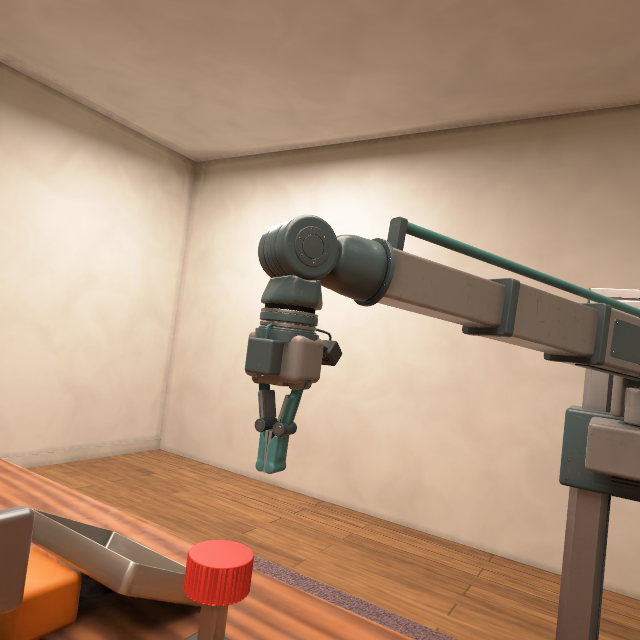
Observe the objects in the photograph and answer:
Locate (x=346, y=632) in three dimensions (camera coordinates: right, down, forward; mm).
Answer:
(30, 357, 567)

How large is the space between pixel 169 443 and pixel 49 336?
1.46 m

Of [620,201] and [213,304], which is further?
[213,304]

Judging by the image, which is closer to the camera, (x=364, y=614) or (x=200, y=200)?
(x=364, y=614)

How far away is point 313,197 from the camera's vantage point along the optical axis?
3949 millimetres

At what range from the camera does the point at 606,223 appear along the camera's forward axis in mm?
2854

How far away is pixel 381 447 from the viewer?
134.95 inches

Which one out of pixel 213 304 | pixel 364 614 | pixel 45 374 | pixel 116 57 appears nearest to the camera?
pixel 364 614

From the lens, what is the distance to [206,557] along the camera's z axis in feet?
1.48

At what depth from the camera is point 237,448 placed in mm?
4084

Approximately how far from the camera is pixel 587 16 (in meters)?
2.19

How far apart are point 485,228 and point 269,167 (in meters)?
1.94

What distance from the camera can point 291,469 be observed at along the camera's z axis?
3790 millimetres

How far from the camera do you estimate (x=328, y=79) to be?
9.733 feet

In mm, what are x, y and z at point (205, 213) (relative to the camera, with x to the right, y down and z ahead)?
(-1052, -979, 4565)

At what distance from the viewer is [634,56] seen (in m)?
2.42

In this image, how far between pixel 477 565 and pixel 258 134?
3332 millimetres

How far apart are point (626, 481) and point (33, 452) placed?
12.424ft

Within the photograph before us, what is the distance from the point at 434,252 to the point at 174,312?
8.177ft

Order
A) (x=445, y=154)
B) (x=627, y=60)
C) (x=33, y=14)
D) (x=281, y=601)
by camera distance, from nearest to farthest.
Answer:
1. (x=281, y=601)
2. (x=627, y=60)
3. (x=33, y=14)
4. (x=445, y=154)

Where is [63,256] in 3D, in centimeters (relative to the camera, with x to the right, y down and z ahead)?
(-190.0, -47.0, 367.8)

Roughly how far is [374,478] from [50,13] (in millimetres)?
3365

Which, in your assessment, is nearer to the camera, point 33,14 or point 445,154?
point 33,14
